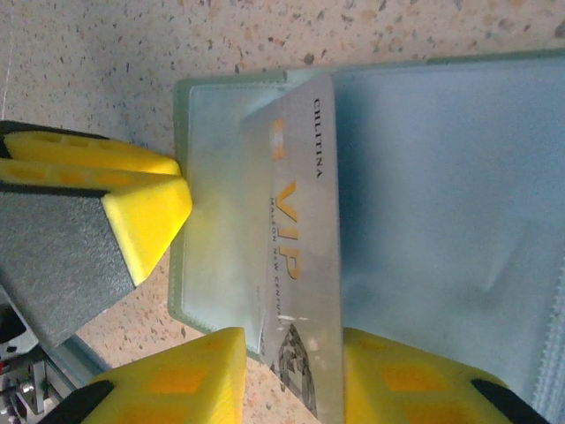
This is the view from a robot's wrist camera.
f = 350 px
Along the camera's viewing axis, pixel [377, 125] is 0.096 m out.
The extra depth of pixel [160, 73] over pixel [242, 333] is 0.063 m.
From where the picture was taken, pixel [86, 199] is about 0.098 m away.
